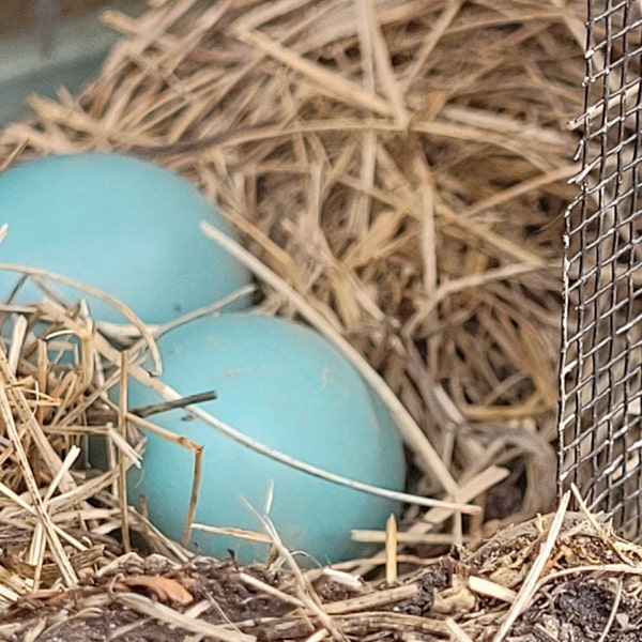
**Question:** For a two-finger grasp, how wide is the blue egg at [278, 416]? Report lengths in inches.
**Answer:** 0.8 inches

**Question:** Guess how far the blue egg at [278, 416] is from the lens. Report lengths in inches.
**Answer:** 6.0 inches

